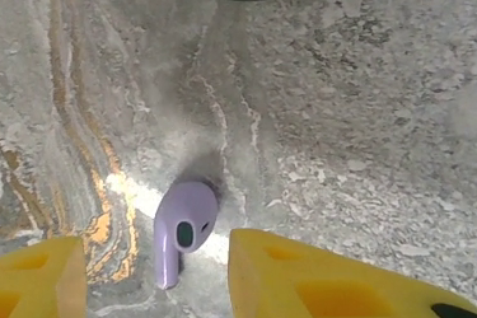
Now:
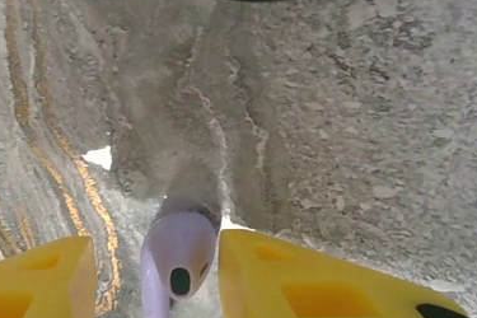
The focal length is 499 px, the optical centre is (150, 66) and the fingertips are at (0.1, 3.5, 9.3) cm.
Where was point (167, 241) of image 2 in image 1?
[176, 209]
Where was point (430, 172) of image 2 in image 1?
[394, 147]
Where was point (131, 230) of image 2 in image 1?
[147, 202]
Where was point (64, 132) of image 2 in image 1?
[93, 116]
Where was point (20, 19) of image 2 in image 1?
[62, 21]
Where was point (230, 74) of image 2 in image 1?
[229, 65]
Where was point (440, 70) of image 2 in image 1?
[397, 60]
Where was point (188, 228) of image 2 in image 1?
[194, 198]
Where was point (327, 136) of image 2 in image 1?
[308, 117]
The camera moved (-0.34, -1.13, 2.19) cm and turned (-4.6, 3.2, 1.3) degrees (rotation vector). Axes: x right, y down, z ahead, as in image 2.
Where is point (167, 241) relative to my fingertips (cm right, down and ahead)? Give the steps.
In image 1: (176, 209)
Lens distortion: small
Without the rotation = (176, 209) rotated by (4.6, -3.2, -1.3) degrees = (151, 166)
Disparity in y = 166 − 241 = -75 px
Pixels from centre = 166 − 66 = 100 px
Depth = (focal length × move down − pixels from centre × move ahead) / disparity = (499 × (-1.13) − 100 × 2.19) / (-75) = (-563.87 − 219) / (-75) = -782.87 / (-75) = 10.4 cm
Right of the camera = (x − centre x) × depth / focal length = (167 − 150) × 10.4 / 499 = 0.4 cm
Down from the camera = (y − centre y) × depth / focal length = (241 − 66) × 10.4 / 499 = 3.6 cm
From the fingertips = (right, down, depth) − fingertips = (0.4, 3.6, 10.4) − (0.1, 3.5, 9.3) = (0.3, 0.1, 1.1) cm
Between the fingers? maybe
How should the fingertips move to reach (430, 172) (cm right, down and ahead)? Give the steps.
In image 1: (394, 147)
Lens distortion: small
Without the rotation = (394, 147) rotated by (4.6, -3.2, -1.3) degrees = (360, 100)
Disparity in y = 100 − 172 = -72 px
Pixels from centre = 100 − 66 = 34 px
Depth = (focal length × move down − pixels from centre × move ahead) / disparity = (499 × (-1.13) − 34 × 2.19) / (-72) = (-563.87 − 74.46) / (-72) = -638.33 / (-72) = 8.9 cm
Right of the camera = (x − centre x) × depth / focal length = (430 − 150) × 8.9 / 499 = 5.0 cm
Down from the camera = (y − centre y) × depth / focal length = (172 − 66) × 8.9 / 499 = 1.9 cm
From the fingertips = (right, down, depth) − fingertips = (5.0, 1.9, 8.9) − (0.1, 3.5, 9.3) = (4.9, -1.6, -0.4) cm
Between the fingers? maybe
